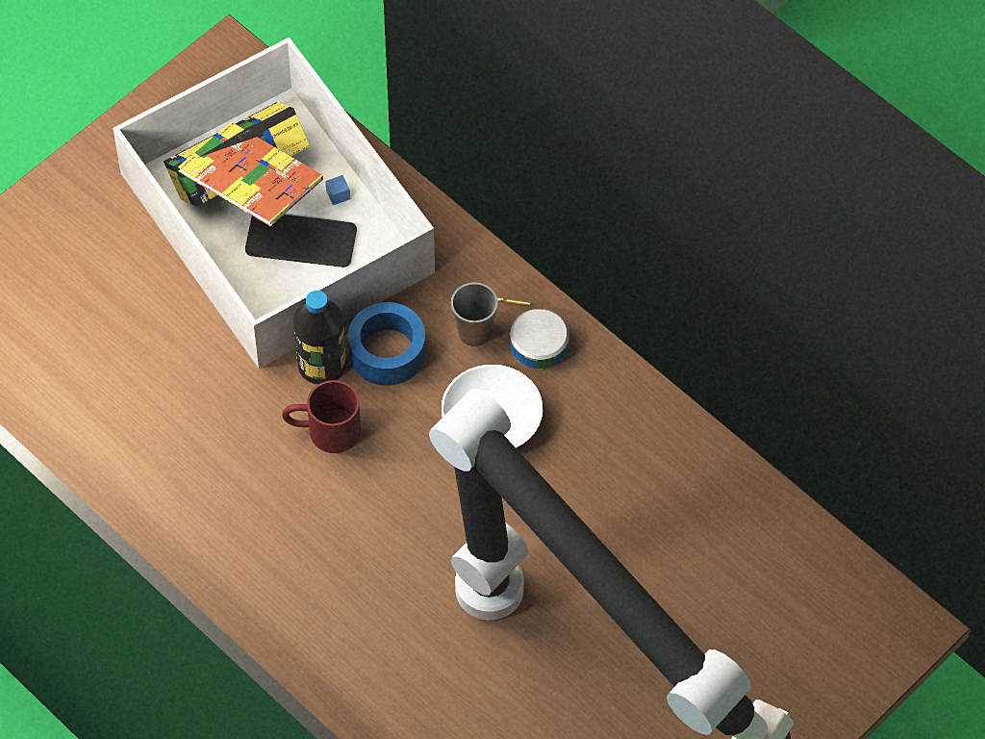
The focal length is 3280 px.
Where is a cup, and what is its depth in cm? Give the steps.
Position in the image: (474, 313)
Edges: (464, 343), (478, 283)
Size in the image = √((478 − 464)² + (343 − 283)²) = 62 px
Actual size ≈ 8.9 cm
Distance = focal length × actual size ÷ size in the image = 3280 × 8.9 ÷ 62 = 470.8 cm
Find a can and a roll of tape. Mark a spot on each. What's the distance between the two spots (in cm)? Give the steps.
Can: at (540, 339), depth ≈ 470.0 cm
Roll of tape: at (380, 321), depth ≈ 472.7 cm
Gap across the image ≈ 23.1 cm
Depth gap = 472.7 − 470.0 = 2.7 cm
Straight-line distance = √(gap across the image² + depth gap²) = √(23.1² + 2.7²) = 23.3 cm
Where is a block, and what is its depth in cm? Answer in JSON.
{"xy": [338, 190], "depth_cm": 483.3}
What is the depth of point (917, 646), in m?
4.496
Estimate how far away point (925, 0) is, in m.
6.083
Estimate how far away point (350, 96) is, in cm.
597.2
